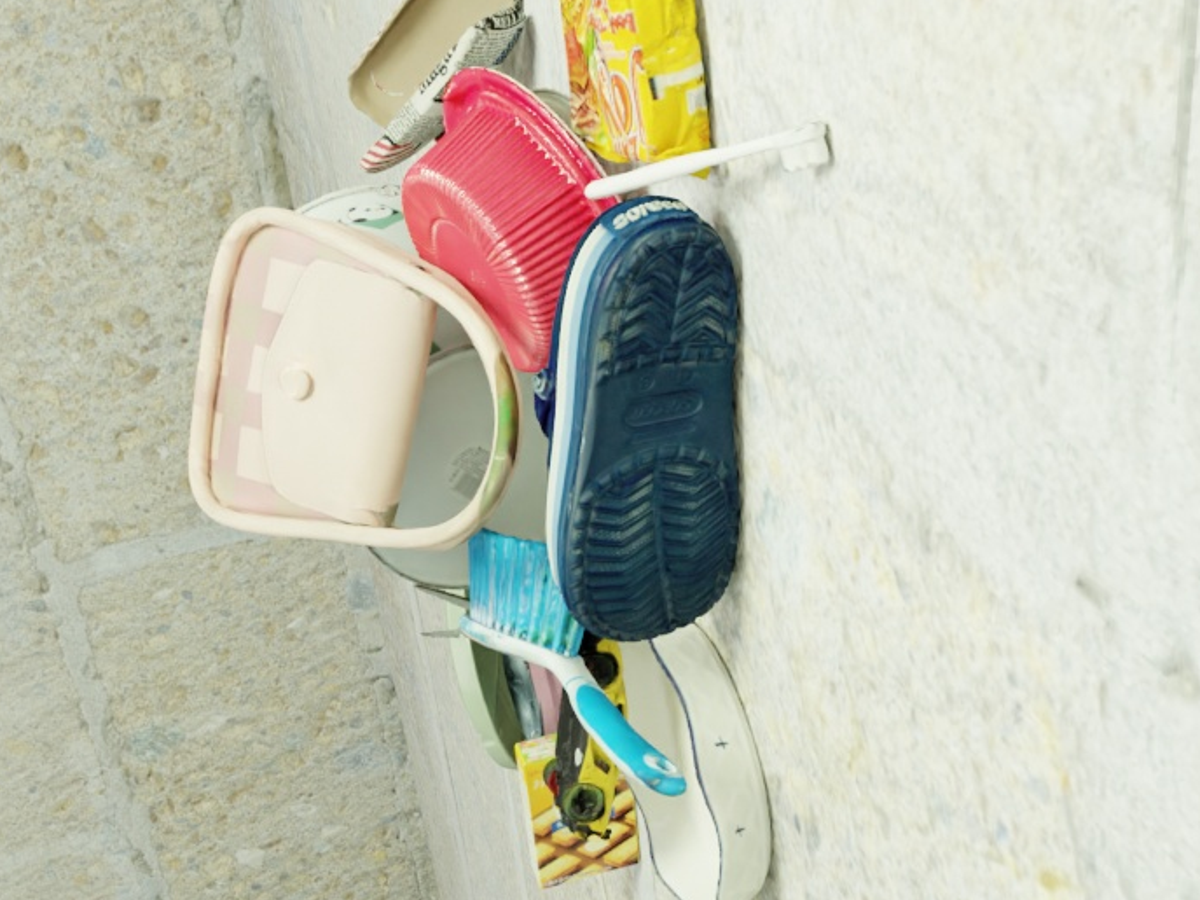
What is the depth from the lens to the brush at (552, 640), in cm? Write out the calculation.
Edges: (494, 532), (650, 789)
True size across the line of sight ~ 17.5 cm
Size in pixels = sqrt((650 - 494)**2 + (789 - 532)**2) = 301 px
Focal length ~ 1600 px
Distance = focal length * true size / size in pixels = 1600 * 17.5 / 301 = 93.0 cm
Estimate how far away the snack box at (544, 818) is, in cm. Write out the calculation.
Edges: (531, 739), (557, 886)
True size across the line of sight ~ 12.0 cm
Size in pixels = sqrt((557 - 531)**2 + (886 - 739)**2) = 149 px
Distance = focal length * true size / size in pixels = 1600 * 12.0 / 149 = 128.9 cm
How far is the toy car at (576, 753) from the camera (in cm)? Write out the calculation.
Edges: (611, 645), (572, 832)
True size across the line of sight ~ 12.1 cm
Size in pixels = sqrt((611 - 572)**2 + (832 - 645)**2) = 191 px
Distance = focal length * true size / size in pixels = 1600 * 12.1 / 191 = 101.4 cm
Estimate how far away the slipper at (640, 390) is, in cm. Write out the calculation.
Edges: (638, 199), (643, 640)
True size across the line of sight ~ 22.5 cm
Size in pixels = sqrt((643 - 638)**2 + (640 - 199)**2) = 441 px
Distance = focal length * true size / size in pixels = 1600 * 22.5 / 441 = 81.6 cm
